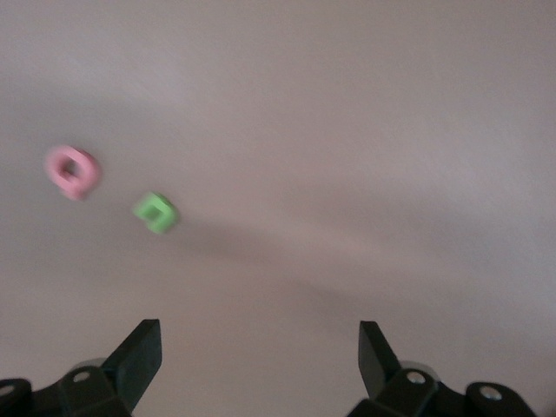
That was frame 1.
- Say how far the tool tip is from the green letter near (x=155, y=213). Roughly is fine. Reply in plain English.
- The Euclidean distance from the gripper fingertips to the green letter near (x=155, y=213) is 149 mm.
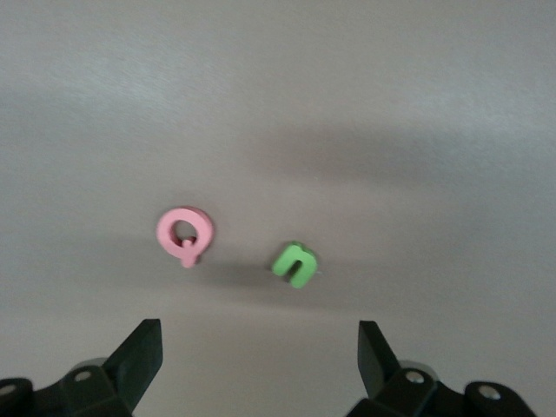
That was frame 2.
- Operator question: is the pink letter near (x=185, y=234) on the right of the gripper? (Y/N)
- N
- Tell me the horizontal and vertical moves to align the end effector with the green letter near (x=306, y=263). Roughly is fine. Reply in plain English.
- To face the green letter near (x=306, y=263) head-on, the hand should translate 26 mm to the right and 25 mm up.
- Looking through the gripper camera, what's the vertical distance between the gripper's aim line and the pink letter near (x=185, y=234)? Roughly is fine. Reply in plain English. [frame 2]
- The up/down move of the end effector in its own frame that lines it up with the pink letter near (x=185, y=234) is 43 mm up.
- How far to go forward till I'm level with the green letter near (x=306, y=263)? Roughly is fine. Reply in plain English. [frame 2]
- Along where the gripper points, the separation between its tips and the green letter near (x=306, y=263) is 53 mm.
